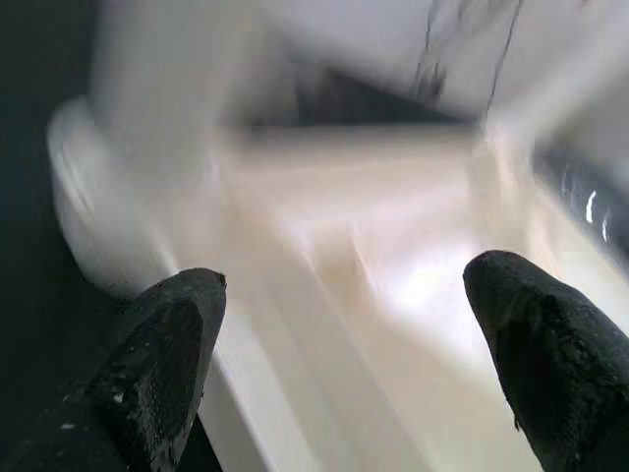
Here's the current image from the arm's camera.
Q1. For the spot at (159, 290) and the spot at (134, 383), which is farther from the camera?
A1. Farther: the spot at (159, 290)

Q2. What's the as-the-crow-flies distance from the spot at (167, 322) to the spot at (517, 282)?
A2. Best guess: 67 mm.

Q3. If I'm looking through this camera, how far away is the spot at (517, 282)?
A3. Approximately 80 mm.

Q4. Looking at this photo, what's the depth of the spot at (590, 312)?
A4. The spot at (590, 312) sits about 68 mm away.

Q5. Depth estimate for the spot at (188, 385), please.
A5. About 79 mm.

Q6. distance from camera to the spot at (167, 322)?
A6. Around 71 mm.

